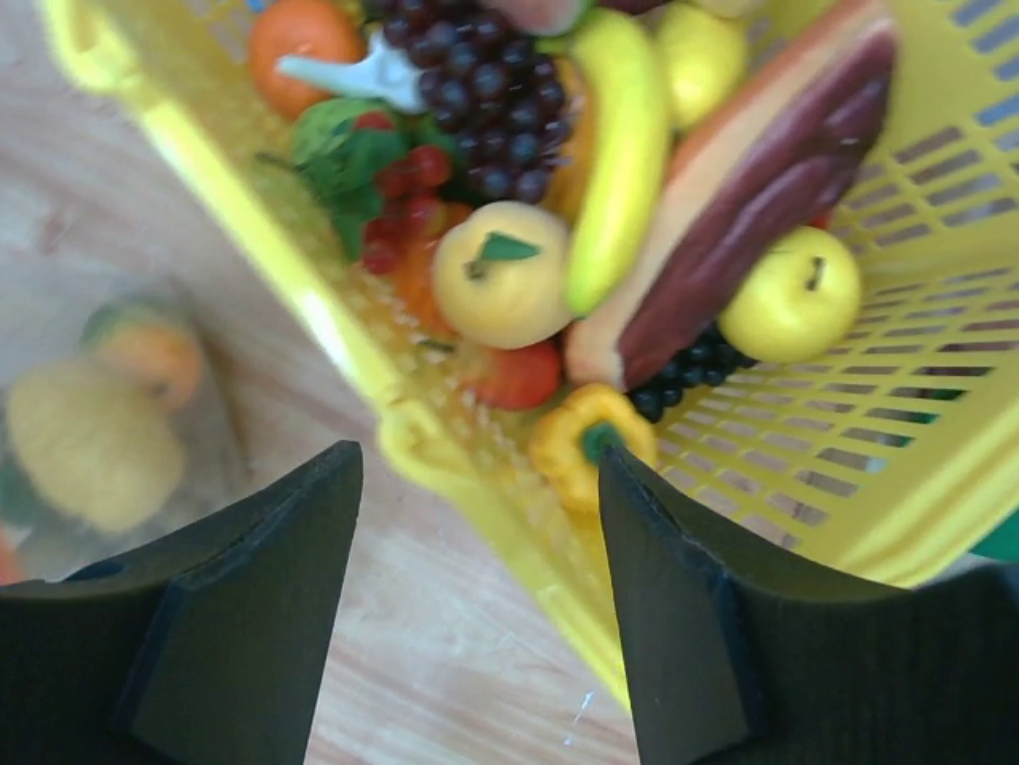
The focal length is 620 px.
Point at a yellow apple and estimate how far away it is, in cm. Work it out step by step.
Pixel: (793, 306)
Opposite edges: (746, 353), (847, 252)
Size in the image = sqrt((847 - 746)^2 + (353 - 252)^2) = 143 px
True size: about 7.8 cm
Distance = focal length * true size / size in the image = 620 * 7.8 / 143 = 33.8 cm
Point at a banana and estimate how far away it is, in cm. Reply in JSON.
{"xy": [610, 47], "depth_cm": 29.9}
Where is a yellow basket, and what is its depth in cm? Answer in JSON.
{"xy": [822, 455], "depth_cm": 28.7}
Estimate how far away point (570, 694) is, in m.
0.44
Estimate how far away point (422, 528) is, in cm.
43.7
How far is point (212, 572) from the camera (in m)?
0.08
